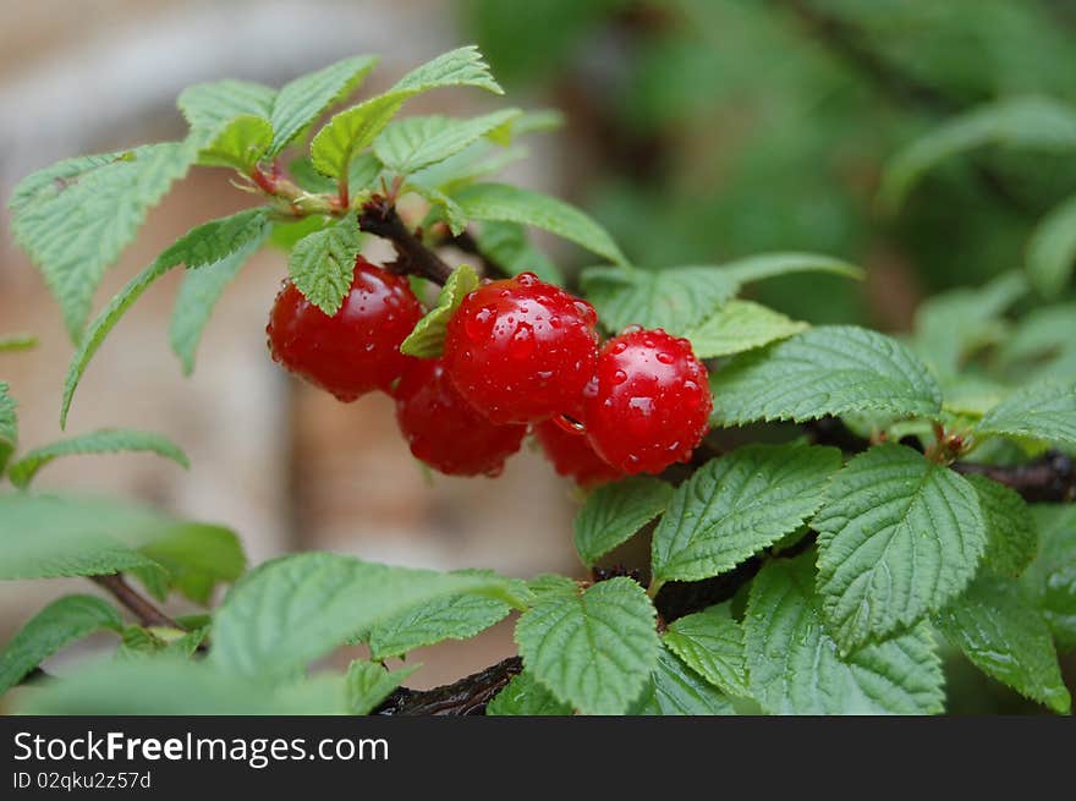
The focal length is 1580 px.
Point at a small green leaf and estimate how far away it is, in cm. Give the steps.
Location: (324, 609)
Opposite edges: (214, 634), (510, 582)
Size in the image = sqrt((510 - 214)**2 + (634 - 582)**2) = 301 px
Actual size ~ 2.0 cm
Distance from the camera = focal length * actual size / size in the image = 1580 * 2.0 / 301 = 10.5 cm
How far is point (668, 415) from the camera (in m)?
0.135
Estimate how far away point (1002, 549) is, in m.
0.138
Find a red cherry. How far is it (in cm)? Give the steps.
Location: (521, 349)
Opposite edges: (445, 365), (597, 334)
Size in the image = sqrt((597 - 445)**2 + (365 - 334)**2) = 155 px
Actual size ~ 1.3 cm
Distance from the camera = focal length * actual size / size in the image = 1580 * 1.3 / 155 = 13.3 cm
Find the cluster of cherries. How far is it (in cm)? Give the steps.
Location: (505, 374)
Opposite edges: (267, 330), (707, 418)
Size in the image = sqrt((707 - 267)**2 + (418 - 330)**2) = 449 px
Actual size ~ 3.9 cm
Distance from the camera = focal length * actual size / size in the image = 1580 * 3.9 / 449 = 13.7 cm
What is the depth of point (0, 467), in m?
0.154
